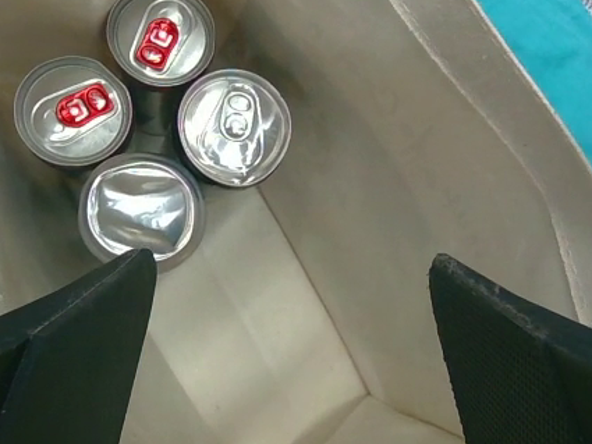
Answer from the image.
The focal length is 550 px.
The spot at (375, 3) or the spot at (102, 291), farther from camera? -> The spot at (375, 3) is the farther one.
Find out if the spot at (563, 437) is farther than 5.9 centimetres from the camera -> Yes.
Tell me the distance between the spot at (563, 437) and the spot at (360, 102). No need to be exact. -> About 19 centimetres apart.
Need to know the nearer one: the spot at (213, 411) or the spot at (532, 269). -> The spot at (532, 269), it seems.
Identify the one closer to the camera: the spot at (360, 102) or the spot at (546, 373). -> The spot at (546, 373).
